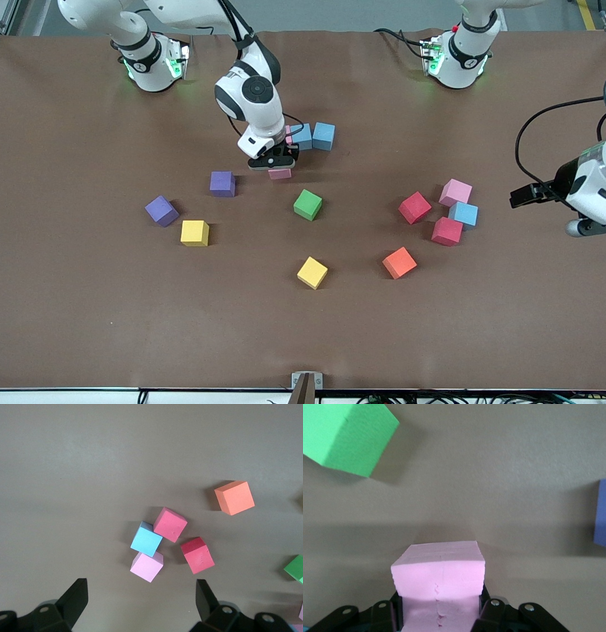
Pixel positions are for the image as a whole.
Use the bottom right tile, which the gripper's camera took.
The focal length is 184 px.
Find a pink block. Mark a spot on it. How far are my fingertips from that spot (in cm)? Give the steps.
Where the fingertips would meet: pixel (443, 585), depth ≈ 16.4 cm
Pink block: pixel (438, 580), depth ≈ 12.3 cm
Ahead = object depth − fingertip depth = 12.3 − 16.4 = -4.1 cm
Right of the fingertips ≈ -0.1 cm
Down from the fingertips ≈ -1.8 cm
Distance = √(ahead² + right² + down²) = √((-4.1)² + (-0.1)² + (-1.8)²) = 4.5 cm
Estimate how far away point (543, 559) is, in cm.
17.8
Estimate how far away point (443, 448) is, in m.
0.171
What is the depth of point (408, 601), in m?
0.125
